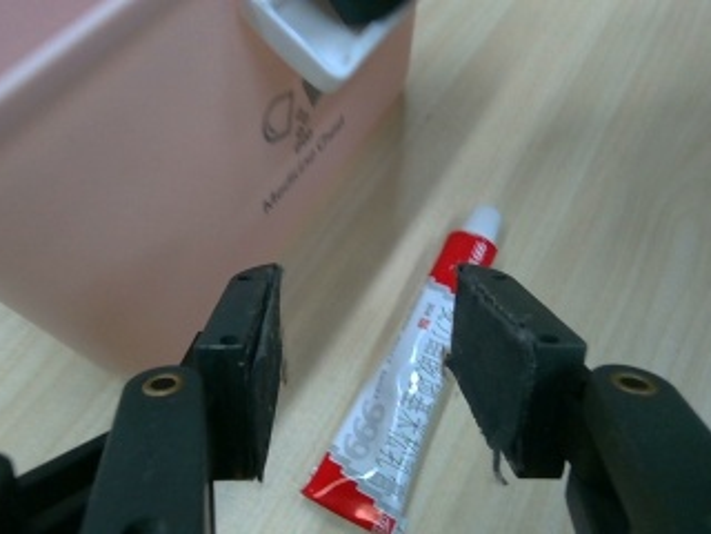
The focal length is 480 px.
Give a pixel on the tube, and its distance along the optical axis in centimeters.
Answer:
(414,390), 16.2 centimeters

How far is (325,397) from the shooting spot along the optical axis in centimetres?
17.6

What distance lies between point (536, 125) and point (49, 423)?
0.252 meters

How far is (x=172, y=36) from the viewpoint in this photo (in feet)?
0.329

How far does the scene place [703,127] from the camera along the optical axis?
0.244 metres

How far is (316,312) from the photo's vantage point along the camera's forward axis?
0.194 m

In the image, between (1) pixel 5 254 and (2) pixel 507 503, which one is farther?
(2) pixel 507 503

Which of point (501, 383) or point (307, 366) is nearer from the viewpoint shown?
point (501, 383)

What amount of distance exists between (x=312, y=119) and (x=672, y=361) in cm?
15.9

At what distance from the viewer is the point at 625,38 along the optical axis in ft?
0.924

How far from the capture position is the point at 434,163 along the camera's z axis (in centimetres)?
23.4

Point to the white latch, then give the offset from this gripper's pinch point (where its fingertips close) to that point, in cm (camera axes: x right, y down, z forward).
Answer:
(325, 45), offset (-1.0, -6.1, 0.2)

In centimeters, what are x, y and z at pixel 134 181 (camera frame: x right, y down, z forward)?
(-5.3, -2.0, 11.2)

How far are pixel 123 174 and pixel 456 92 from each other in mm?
199

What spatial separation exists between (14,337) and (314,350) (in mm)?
124

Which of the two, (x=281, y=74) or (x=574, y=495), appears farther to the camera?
(x=281, y=74)

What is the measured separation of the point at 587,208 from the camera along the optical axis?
0.719 ft

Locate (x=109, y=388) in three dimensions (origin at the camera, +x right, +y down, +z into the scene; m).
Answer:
(-0.093, 0.046, 0.177)

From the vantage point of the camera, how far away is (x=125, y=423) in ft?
0.169
